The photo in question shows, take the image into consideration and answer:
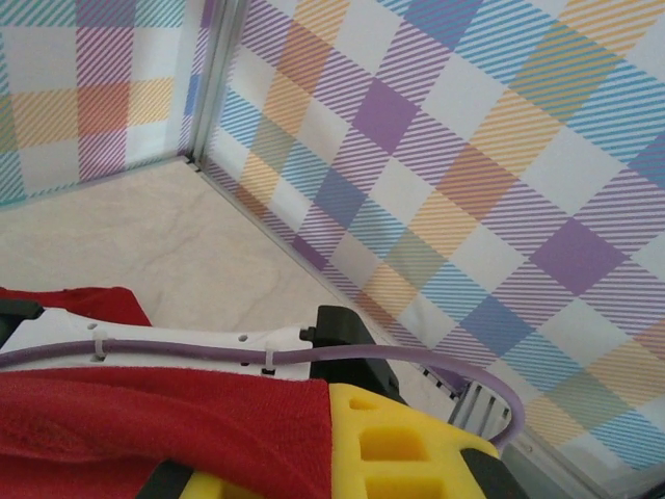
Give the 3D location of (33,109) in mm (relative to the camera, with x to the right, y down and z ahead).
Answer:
(-413, -199, 569)

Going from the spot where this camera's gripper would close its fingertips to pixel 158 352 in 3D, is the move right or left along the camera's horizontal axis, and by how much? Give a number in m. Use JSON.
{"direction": "left", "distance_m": 0.099}

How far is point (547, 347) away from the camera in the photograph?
25.21 inches

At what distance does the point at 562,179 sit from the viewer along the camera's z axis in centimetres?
53.9

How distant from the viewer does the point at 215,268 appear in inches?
26.95

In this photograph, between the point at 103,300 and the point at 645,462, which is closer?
the point at 103,300

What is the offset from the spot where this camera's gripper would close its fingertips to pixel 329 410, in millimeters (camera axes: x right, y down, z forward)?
(0, -6, -17)

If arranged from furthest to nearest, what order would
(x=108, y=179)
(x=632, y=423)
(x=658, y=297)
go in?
(x=108, y=179) → (x=632, y=423) → (x=658, y=297)

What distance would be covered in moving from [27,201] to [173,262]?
0.806ft

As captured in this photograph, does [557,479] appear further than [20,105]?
Yes

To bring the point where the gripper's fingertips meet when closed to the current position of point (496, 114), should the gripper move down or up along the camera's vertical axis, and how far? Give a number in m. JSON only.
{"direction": "up", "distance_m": 0.221}

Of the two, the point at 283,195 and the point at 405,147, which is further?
the point at 283,195

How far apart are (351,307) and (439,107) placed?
388 mm

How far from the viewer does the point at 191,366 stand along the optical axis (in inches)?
9.07

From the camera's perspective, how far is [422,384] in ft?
2.270

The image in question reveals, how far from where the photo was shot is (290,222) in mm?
849

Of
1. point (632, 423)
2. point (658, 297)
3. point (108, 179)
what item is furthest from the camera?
point (108, 179)

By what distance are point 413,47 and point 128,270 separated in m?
0.533

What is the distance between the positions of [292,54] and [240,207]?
0.302 meters

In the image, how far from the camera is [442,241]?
2.212 ft

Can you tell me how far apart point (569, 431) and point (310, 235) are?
575mm

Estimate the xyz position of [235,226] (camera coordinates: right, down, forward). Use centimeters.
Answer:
(-17.2, -4.7, 77.3)

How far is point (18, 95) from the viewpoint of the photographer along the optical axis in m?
0.540

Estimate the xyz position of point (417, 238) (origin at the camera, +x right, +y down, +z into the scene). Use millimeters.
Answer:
(155, -21, 697)

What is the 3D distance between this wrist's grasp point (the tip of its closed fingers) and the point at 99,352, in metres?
0.196

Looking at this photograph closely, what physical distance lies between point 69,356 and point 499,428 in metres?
0.676

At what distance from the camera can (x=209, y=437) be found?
66mm
